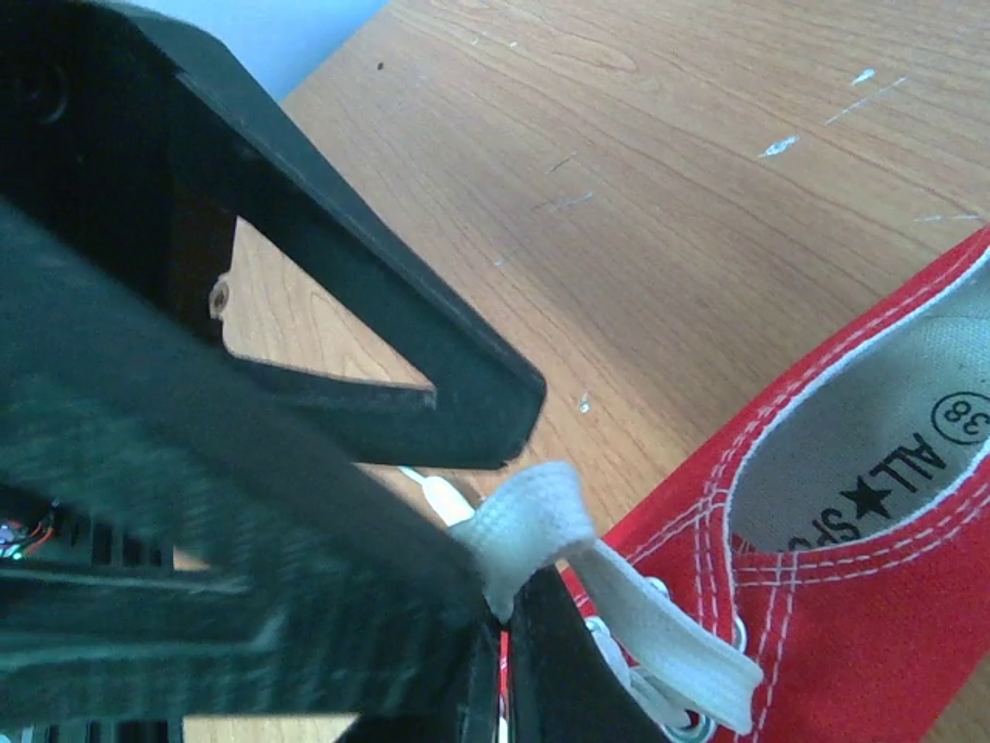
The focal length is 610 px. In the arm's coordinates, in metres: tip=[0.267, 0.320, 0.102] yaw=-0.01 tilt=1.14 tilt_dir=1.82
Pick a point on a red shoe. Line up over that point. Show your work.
Red shoe: pixel (826, 525)
Where the gripper would land: (502, 585)
Gap right in the image ≈ 0.048 m
Gap up in the image ≈ 0.024 m
Image right, in the arm's axes = (cos(yaw), sin(yaw)) = (cos(-0.01), sin(-0.01)) = (1.000, -0.010)
Image up, in the arm's axes = (-sin(yaw), cos(yaw)) = (0.010, 1.000)
Move = gap right · image right + gap up · image up = 0.048 · (1.000, -0.010) + 0.024 · (0.010, 1.000) = (0.048, 0.024) m
Target = tip + move = (0.267, 0.320) + (0.048, 0.024) = (0.315, 0.344) m
Distance to move = √(0.048² + 0.024²) = 0.054 m
Lined up already (within 0.02 m)? 0.054 ≥ 0.02, so no
